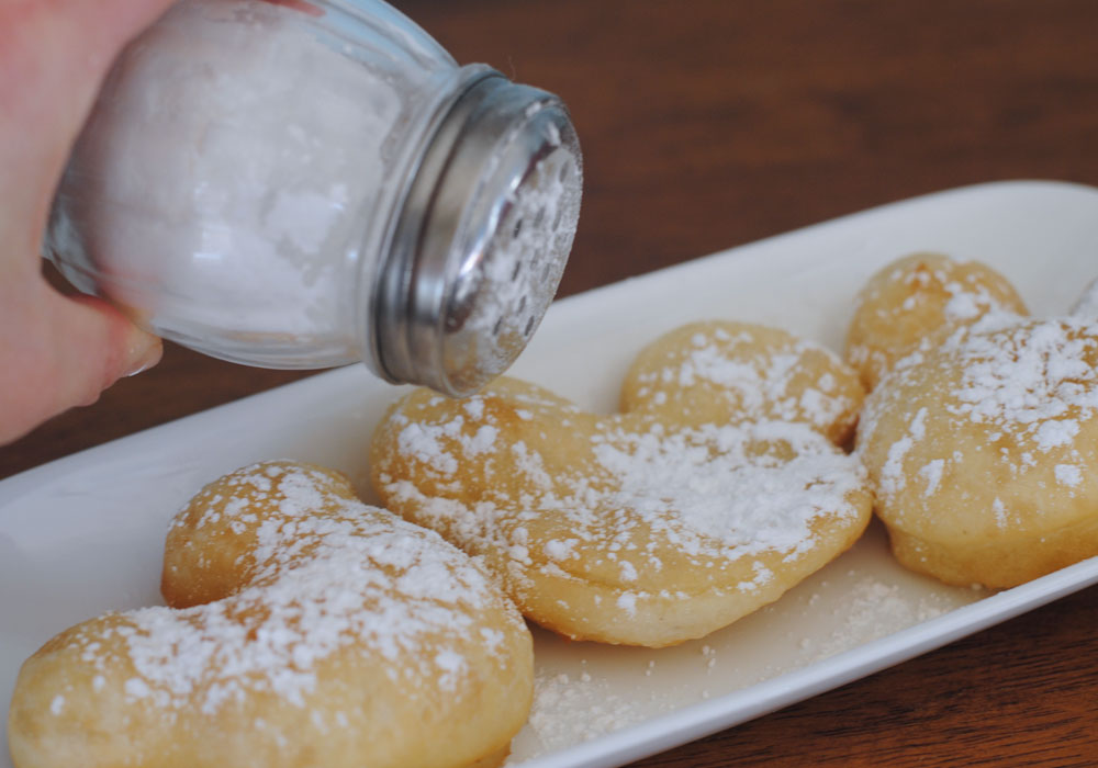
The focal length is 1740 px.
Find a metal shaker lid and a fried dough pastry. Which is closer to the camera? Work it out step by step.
Metal shaker lid: pixel (480, 239), depth ≈ 34.4 cm
Fried dough pastry: pixel (634, 490), depth ≈ 42.3 cm
Depths: 34.4 < 42.3
Answer: metal shaker lid
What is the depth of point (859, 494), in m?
0.411
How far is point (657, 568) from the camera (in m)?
0.385
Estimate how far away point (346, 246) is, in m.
0.346
